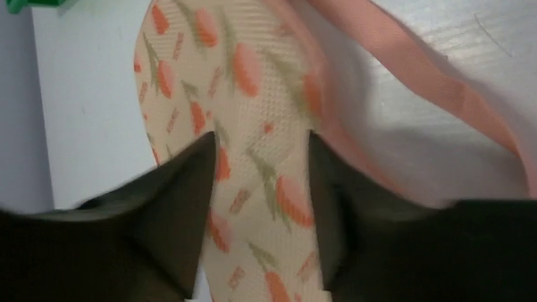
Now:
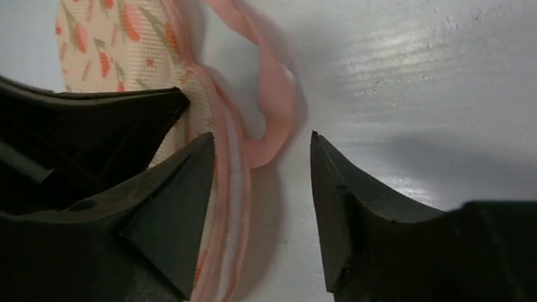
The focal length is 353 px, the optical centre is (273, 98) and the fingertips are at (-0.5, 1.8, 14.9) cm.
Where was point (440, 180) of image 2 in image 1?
out of view
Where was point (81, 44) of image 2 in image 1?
[165, 86]
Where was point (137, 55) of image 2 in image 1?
[250, 115]
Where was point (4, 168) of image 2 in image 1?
out of view
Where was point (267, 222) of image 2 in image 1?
out of view
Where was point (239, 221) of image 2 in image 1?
out of view
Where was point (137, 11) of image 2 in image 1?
[258, 54]
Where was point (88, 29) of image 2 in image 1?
[175, 69]
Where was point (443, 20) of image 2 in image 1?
out of view
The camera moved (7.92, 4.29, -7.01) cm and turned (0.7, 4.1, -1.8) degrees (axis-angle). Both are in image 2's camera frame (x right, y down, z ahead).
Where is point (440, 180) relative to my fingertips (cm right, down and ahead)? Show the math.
In image 1: out of view, so can't triangulate
Estimated depth ≈ 15.7 cm
Right of the camera = (x - centre x) × depth / focal length = (440 - 273) × 15.7 / 353 = 7.4 cm
Down from the camera = (y - centre y) × depth / focal length = (180 - 98) × 15.7 / 353 = 3.6 cm
Offset = (right, down, depth) - fingertips = (7.4, 3.6, 15.7) - (-0.5, 1.8, 14.9) = (7.9, 1.8, 0.8) cm
Is that point where the fingertips would close? no
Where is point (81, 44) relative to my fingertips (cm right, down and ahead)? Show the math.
In image 1: (165, 86)
Lens distortion: small
Corrected for the turn = (165, 86) rotated by (-0.7, -4.1, 1.8) degrees = (137, 86)
Shift in x = 137 - 81 = 56 px
Pixels from centre = 137 - 273 = -136 px
Depth = (focal length × move right - pixels from centre × move ahead) / shift = (353 × 7.92 - (-136) × (-7.01)) / 56 = (2795.76 - 953.36) / 56 = 1842.4 / 56 = 32.9 cm
Right of the camera ≈ -18.0 cm
Down from the camera ≈ -5.1 cm
Offset = (right, down, depth) - fingertips = (-18.0, -5.1, 32.9) - (-0.5, 1.8, 14.9) = (-17.5, -6.9, 18.0) cm
Is that point where the fingertips would close? no
